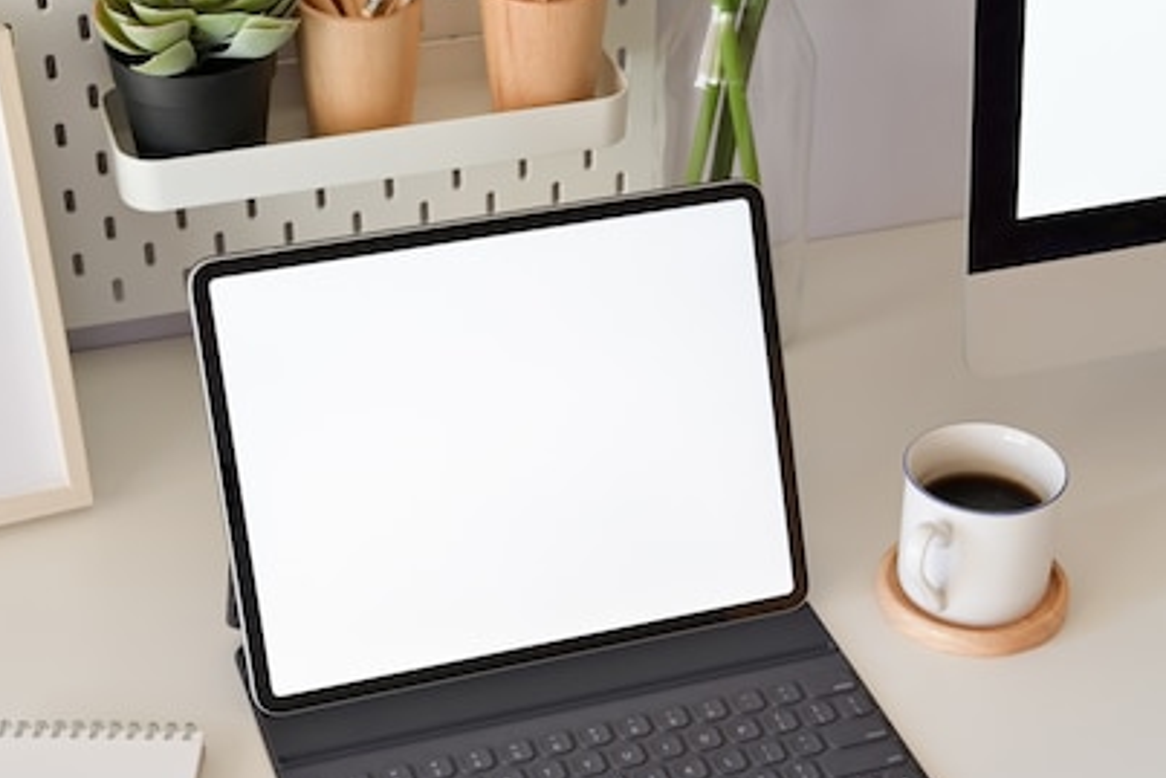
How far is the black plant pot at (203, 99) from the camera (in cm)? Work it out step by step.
Opposite edges: (109, 71), (275, 74)
Actual size: about 8.2 cm
Size in pixels = sqrt((275 - 109)^2 + (74 - 71)^2) = 166 px
Focal length: about 2090 px
Depth = focal length * actual size / size in pixels = 2090 * 8.2 / 166 = 103.2 cm
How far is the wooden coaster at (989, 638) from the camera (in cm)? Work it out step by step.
Opposite edges: (878, 597), (1069, 613)
Actual size: about 9.2 cm
Size in pixels = sqrt((1069 - 878)^2 + (613 - 597)^2) = 192 px
Depth = focal length * actual size / size in pixels = 2090 * 9.2 / 192 = 100.1 cm
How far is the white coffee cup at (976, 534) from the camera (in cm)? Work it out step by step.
Opposite edges: (981, 421), (981, 628)
Actual size: about 9.9 cm
Size in pixels = 628 - 421 = 207 px
Depth = focal length * actual size / size in pixels = 2090 * 9.9 / 207 = 100.0 cm
